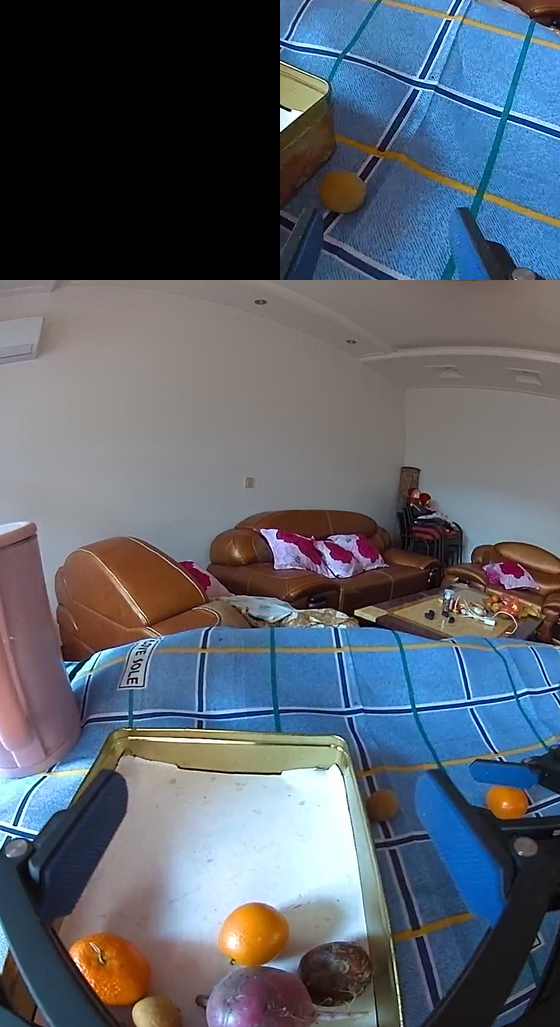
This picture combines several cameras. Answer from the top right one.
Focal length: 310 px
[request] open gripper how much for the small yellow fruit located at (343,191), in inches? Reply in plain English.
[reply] The width of the small yellow fruit located at (343,191) is 1.1 inches.
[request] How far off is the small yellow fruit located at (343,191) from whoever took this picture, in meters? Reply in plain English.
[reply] The range from the camera to the small yellow fruit located at (343,191) is 0.181 meters.
